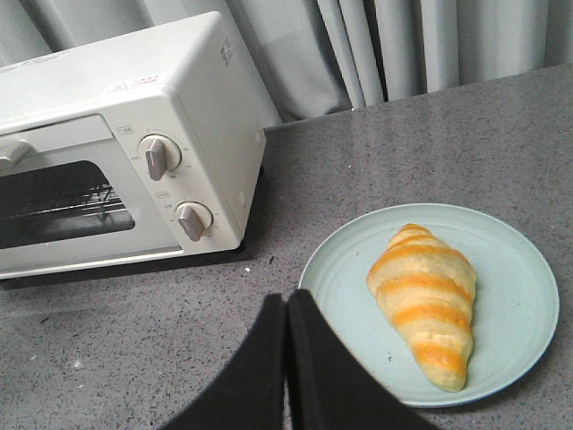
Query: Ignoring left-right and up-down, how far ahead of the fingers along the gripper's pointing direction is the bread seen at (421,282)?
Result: around 19.5 centimeters
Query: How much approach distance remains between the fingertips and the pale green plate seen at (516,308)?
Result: around 19.4 centimeters
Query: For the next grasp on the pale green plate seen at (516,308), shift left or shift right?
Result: right
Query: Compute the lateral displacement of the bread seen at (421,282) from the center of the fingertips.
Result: 10.3 centimeters to the right
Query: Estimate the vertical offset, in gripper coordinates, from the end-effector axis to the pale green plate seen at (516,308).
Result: 12.6 centimeters down
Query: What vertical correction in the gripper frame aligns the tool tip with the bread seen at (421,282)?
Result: 10.3 centimeters down
